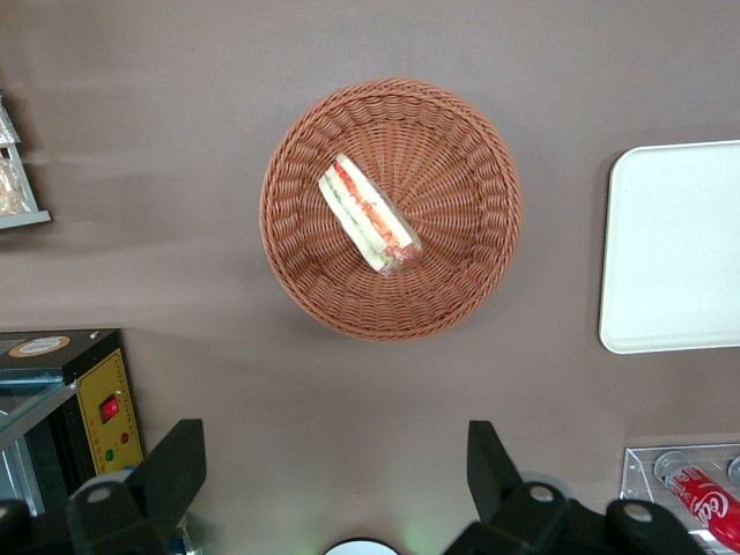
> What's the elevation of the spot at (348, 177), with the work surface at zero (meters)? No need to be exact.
0.06 m
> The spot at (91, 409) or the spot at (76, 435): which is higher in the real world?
the spot at (76, 435)
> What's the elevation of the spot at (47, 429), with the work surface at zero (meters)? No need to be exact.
0.14 m
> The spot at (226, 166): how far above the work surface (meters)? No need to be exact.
0.00 m
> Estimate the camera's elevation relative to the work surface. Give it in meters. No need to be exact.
0.56 m
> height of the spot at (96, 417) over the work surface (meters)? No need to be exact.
0.09 m
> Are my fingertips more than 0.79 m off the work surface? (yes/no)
no
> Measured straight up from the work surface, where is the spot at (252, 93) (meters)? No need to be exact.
0.00 m
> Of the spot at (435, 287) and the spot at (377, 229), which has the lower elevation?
the spot at (435, 287)
